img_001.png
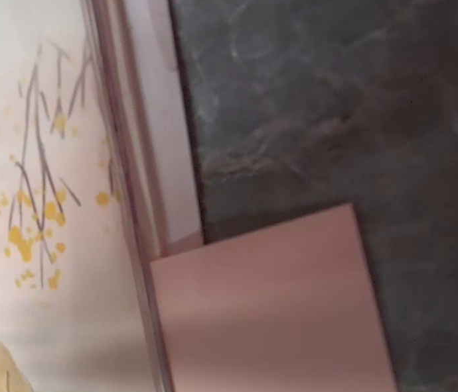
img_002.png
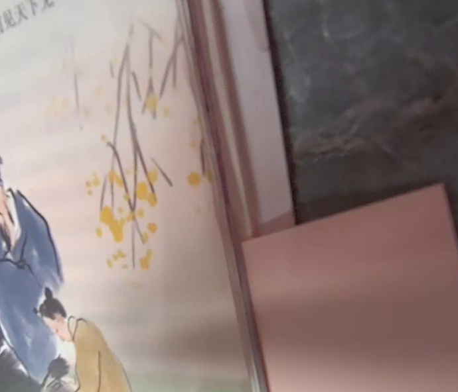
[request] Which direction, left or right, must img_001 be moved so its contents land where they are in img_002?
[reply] right
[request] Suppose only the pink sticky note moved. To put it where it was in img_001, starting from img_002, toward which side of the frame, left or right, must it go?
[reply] left
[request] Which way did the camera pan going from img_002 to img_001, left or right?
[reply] right
